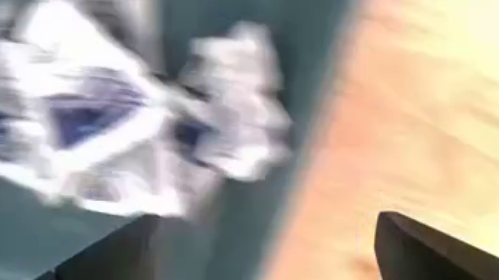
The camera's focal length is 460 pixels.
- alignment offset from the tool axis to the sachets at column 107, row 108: left by 5.0 centimetres; up by 1.5 centimetres
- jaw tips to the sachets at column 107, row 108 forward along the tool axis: 5.4 centimetres
